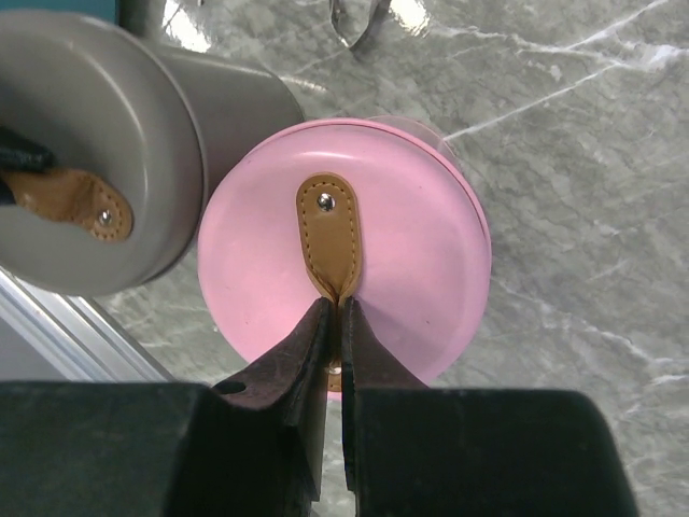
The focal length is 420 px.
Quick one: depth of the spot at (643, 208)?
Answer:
266 mm from the camera.
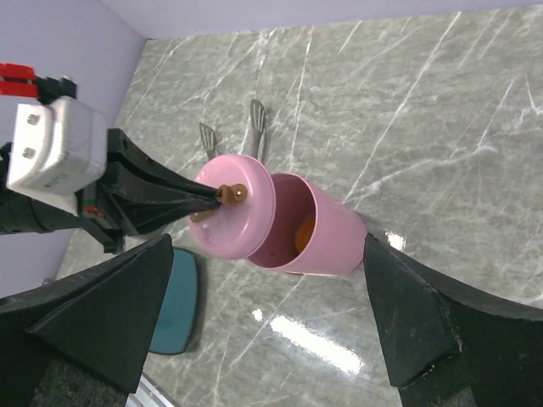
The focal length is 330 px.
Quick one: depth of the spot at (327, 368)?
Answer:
442 mm from the camera.
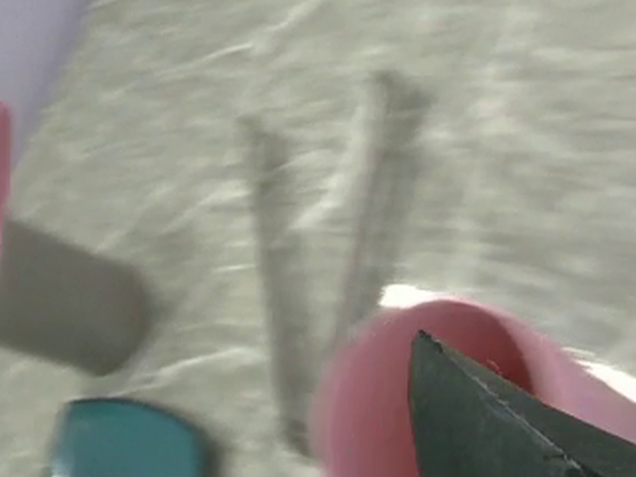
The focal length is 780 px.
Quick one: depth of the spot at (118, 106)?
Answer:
806 mm from the camera.
